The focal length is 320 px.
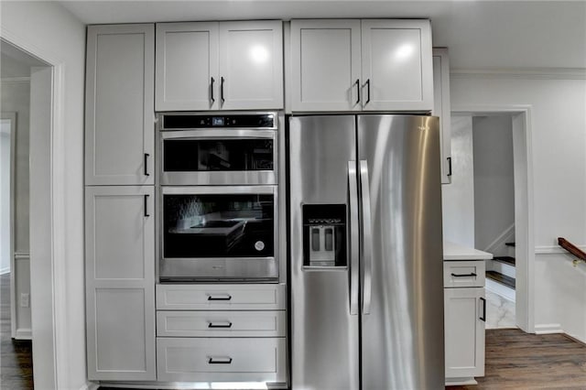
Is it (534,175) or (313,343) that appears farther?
(534,175)

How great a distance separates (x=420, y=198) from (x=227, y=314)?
1413 mm

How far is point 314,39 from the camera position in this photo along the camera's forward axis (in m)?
2.05

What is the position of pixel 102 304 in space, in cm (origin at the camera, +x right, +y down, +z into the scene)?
(-124, 71, 208)

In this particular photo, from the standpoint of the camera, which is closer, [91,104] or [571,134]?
[91,104]

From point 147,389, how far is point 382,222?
1.90 meters

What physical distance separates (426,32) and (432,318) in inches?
70.5

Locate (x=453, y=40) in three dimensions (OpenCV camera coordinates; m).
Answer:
(1.20, -1.16, 2.41)

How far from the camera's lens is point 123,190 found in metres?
2.08

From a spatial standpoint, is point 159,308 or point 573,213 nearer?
point 159,308

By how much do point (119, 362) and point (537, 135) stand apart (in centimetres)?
390

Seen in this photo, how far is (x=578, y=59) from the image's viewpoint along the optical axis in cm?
281

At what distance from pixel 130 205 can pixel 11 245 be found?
182 cm

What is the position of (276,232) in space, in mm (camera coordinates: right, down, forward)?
(-109, 238, 2061)

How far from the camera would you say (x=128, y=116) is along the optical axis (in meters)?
2.08

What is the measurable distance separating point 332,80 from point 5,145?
631 centimetres

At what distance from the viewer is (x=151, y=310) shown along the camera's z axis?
2074mm

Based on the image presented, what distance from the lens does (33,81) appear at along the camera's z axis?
6.12ft

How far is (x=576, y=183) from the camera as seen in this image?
302 centimetres

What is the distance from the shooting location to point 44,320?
6.14ft

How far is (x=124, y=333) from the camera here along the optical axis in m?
2.08
